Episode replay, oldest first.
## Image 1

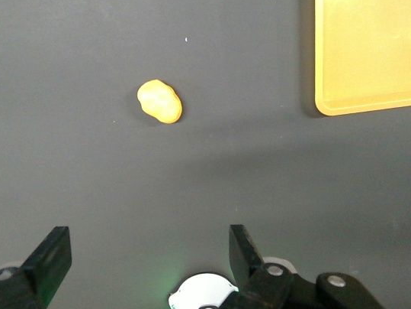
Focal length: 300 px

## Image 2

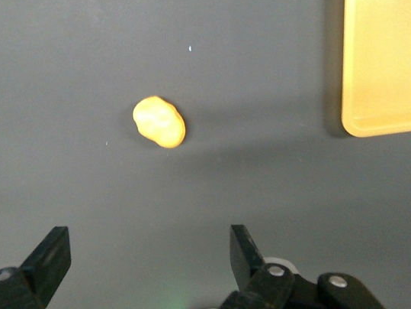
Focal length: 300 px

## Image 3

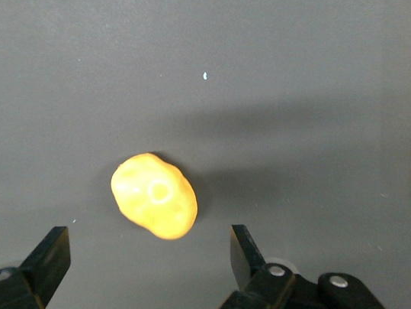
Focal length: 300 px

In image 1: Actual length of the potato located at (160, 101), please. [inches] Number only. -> 3.7
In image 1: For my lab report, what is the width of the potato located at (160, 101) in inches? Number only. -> 2.6
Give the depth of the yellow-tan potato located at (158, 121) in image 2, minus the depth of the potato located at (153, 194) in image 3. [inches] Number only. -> 7.4
